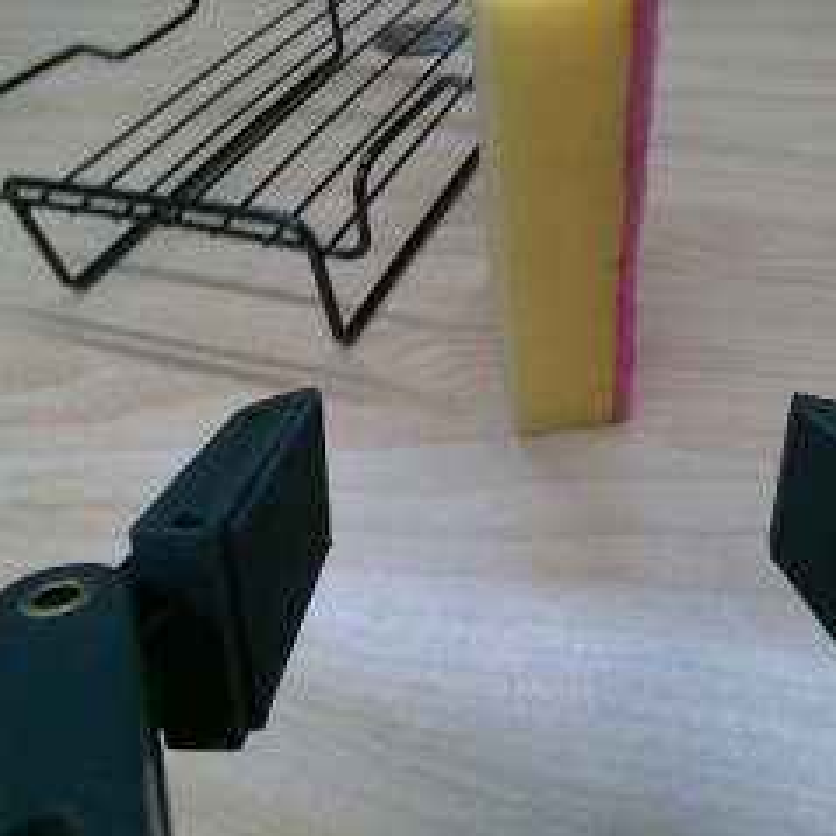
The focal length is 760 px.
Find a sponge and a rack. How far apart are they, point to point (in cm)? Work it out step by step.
Sponge: pixel (564, 50), depth: about 12.5 cm
Rack: pixel (264, 155), depth: about 31.9 cm
Difference across the image: about 11.8 cm
Depth difference = 31.9 - 12.5 = 19.4 cm
Total distance = sqrt(difference across the image^2 + depth difference^2) = sqrt(11.8^2 + 19.4^2) = 22.7 cm
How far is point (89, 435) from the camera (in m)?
0.215
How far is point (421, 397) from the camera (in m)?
0.213
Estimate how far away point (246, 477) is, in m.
0.078
